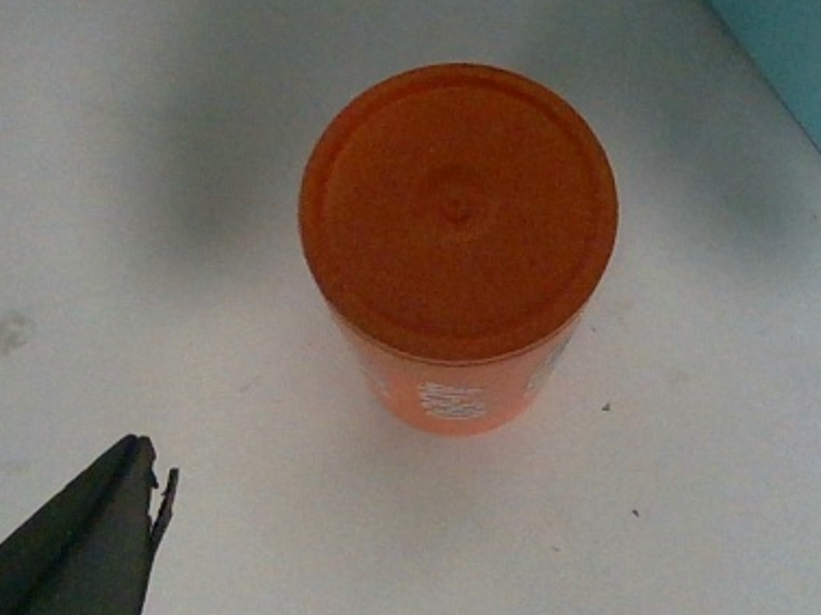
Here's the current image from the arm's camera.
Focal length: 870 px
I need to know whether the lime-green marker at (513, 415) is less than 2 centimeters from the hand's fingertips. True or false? I can't find the lime-green marker in this picture.
